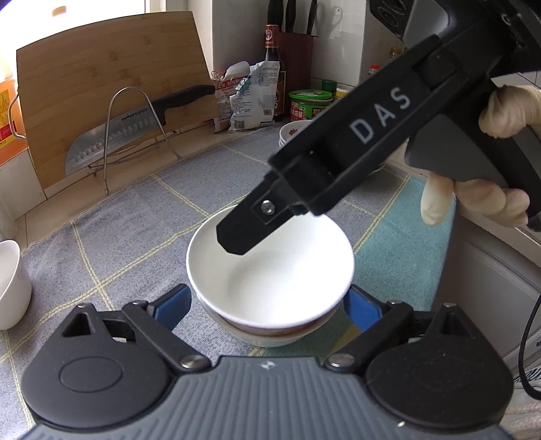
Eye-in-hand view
Prompt: Estimate how far from the lens the spot at pixel (195, 94) is. (in inches) Leave out the unit.
Response: 15.3

Prompt: Determine whether the spot at pixel (150, 43) is positioned at a distance of less than 8.4 in from the camera. (yes/no)
Response: No.

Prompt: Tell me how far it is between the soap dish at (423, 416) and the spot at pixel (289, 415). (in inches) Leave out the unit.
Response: Not in view.

Prompt: At which pixel can you see a plain white bowl, and how far away, in inches?
Response: (271, 271), 7.3 in

